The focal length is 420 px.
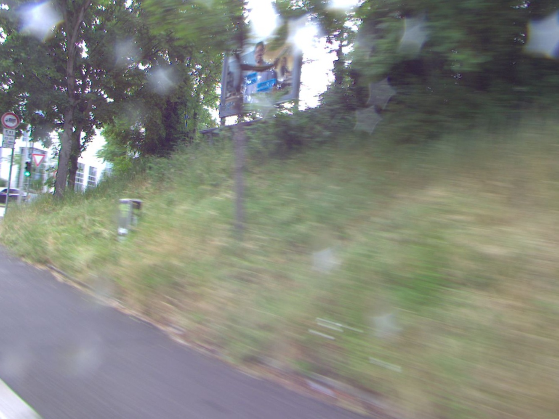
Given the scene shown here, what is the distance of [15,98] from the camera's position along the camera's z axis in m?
17.1

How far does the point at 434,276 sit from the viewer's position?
416 cm

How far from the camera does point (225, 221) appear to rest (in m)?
6.82

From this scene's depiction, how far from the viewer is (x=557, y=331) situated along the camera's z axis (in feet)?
12.1

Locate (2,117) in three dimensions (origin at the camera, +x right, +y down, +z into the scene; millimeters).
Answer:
(-10256, -3307, 14708)

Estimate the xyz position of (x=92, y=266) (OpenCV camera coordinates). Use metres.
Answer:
(-3.00, 0.87, 6.43)

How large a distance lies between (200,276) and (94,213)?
6.34m

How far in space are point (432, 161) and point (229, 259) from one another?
11.7 feet

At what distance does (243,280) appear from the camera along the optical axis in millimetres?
5394

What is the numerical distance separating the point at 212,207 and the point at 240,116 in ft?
6.44

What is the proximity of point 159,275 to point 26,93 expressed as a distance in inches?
641

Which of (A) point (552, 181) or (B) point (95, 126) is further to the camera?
(B) point (95, 126)

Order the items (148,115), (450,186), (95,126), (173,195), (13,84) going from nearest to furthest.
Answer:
(450,186) → (173,195) → (13,84) → (148,115) → (95,126)

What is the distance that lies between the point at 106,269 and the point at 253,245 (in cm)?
270

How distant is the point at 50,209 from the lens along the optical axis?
1283 centimetres

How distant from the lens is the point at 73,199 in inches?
521

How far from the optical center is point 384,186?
7079 mm

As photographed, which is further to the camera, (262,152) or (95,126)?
(95,126)

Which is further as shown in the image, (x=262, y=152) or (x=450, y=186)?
(x=262, y=152)

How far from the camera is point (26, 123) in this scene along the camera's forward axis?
17.8 metres

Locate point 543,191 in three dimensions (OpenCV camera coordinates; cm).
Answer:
(315, -20, 526)

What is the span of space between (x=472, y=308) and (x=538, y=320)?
0.51m

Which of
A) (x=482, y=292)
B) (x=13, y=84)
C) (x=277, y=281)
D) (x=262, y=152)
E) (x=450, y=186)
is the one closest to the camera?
(x=482, y=292)
